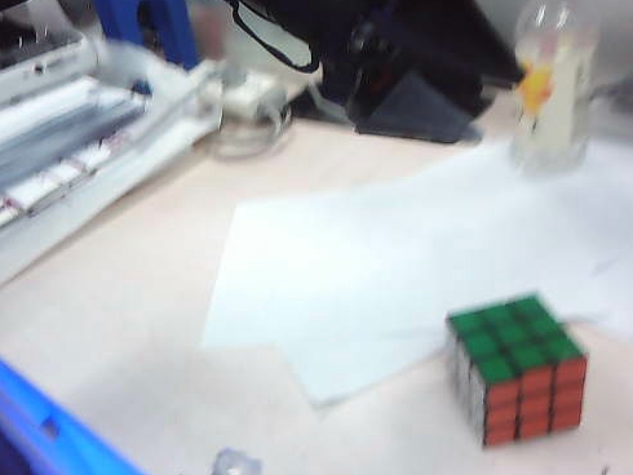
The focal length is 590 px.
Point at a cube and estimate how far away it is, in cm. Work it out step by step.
Position in the image: (518, 368)
Endpoints: (503, 303), (537, 438)
Apparent span = √((537 - 503)² + (438 - 303)²) = 139 px
Physical span ≈ 8.0 cm
Distance = focal length × physical span / apparent span = 590 × 8.0 / 139 = 34.0 cm
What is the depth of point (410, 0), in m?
0.318
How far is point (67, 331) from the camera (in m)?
0.529
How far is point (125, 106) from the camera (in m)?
0.787
